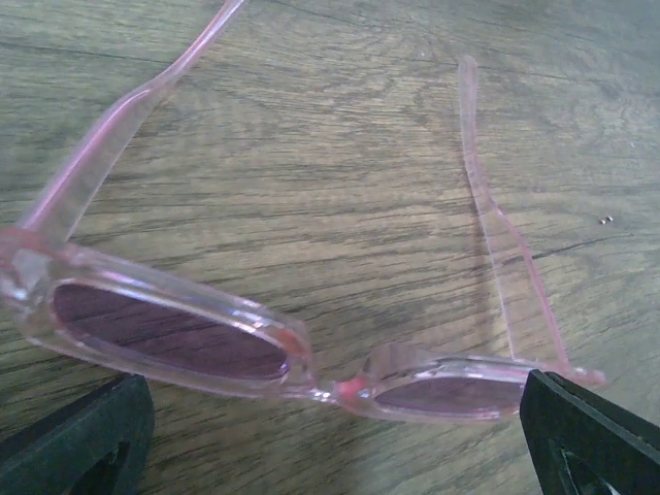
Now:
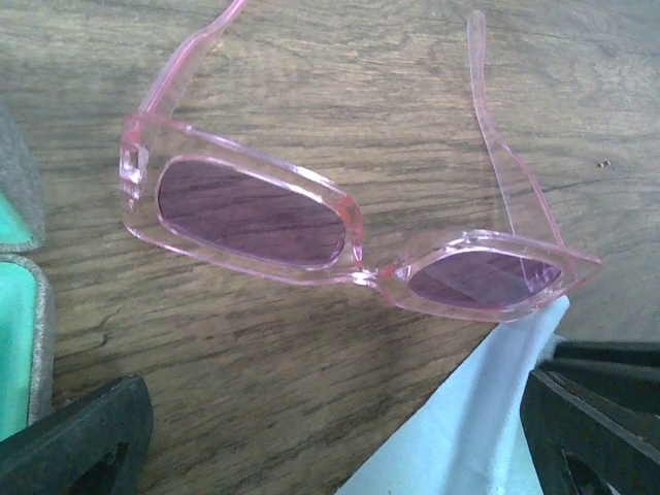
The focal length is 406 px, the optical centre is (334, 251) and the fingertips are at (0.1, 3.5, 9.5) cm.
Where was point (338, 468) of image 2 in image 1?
out of view
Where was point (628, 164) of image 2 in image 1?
[632, 219]
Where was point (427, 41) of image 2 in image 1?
[414, 86]
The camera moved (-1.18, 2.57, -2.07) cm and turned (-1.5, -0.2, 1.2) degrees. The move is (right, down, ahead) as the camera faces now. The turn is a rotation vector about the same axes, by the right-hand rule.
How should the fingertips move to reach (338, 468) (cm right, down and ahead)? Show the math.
Same point in image 1: out of view, so can't triangulate
Estimated depth ~ 11.4 cm
Right of the camera = (x - centre x) * depth / focal length = (338 - 334) * 11.4 / 406 = 0.1 cm
Down from the camera = (y - centre y) * depth / focal length = (468 - 251) * 11.4 / 406 = 6.1 cm
Offset = (right, down, depth) - fingertips = (0.1, 6.1, 11.4) - (0.1, 3.5, 9.5) = (0.0, 2.6, 1.9) cm
Is that point where the fingertips would close? no
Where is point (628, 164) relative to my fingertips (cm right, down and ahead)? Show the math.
Same point in image 1: (632, 219)
Lens distortion: small
Without the rotation = (632, 219) rotated by (1.5, 0.2, -1.2) degrees = (634, 202)
Shift in y = 202 - 164 = 38 px
Pixels from centre = 202 - 251 = -49 px
Depth = (focal length * move down - pixels from centre * move ahead) / shift = (406 * 2.57 - (-49) * (-2.07)) / 38 = (1043.42 - 101.43) / 38 = 941.99 / 38 = 24.8 cm
Right of the camera ~ 18.3 cm
Down from the camera ~ -5.4 cm
Offset = (right, down, depth) - fingertips = (18.3, -5.4, 24.8) - (0.1, 3.5, 9.5) = (18.2, -8.9, 15.3) cm
Is that point where the fingertips would close? no
